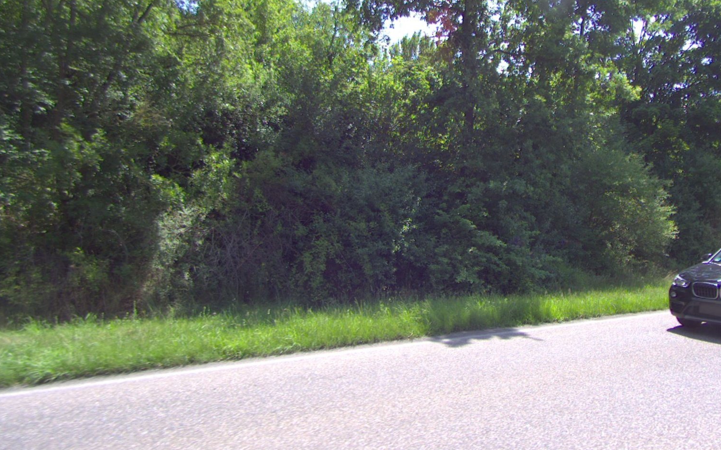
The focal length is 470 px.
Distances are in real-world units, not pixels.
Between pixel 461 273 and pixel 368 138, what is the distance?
563cm

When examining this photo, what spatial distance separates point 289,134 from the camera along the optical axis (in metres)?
13.0

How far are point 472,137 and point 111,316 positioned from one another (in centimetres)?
986

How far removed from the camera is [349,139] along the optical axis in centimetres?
1419

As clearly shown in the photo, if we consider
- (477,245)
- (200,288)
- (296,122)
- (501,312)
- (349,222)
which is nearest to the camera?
(501,312)

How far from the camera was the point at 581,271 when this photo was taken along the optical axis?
601 inches

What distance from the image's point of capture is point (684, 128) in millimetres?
21481

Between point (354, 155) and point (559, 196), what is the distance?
6957mm

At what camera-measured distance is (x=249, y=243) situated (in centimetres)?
1102

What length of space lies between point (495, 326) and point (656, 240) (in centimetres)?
1148

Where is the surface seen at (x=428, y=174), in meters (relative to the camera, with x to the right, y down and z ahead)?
(1.99, -1.43, 13.76)

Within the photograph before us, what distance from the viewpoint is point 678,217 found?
64.0 feet

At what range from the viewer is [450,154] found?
13.7m

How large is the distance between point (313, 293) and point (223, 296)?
1994 millimetres

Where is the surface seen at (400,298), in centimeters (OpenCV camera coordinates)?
(92, 163, 1079)

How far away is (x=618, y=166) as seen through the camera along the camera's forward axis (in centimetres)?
1572

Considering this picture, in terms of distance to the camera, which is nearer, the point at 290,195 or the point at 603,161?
the point at 290,195

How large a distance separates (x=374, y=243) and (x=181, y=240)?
431cm

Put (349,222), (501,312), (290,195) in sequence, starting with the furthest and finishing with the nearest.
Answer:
(290,195), (349,222), (501,312)

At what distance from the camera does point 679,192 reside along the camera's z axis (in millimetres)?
19806

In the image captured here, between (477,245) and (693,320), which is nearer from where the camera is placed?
(693,320)

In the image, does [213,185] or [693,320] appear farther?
[213,185]

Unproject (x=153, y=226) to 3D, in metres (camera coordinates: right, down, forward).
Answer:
(-4.28, 0.04, 9.88)
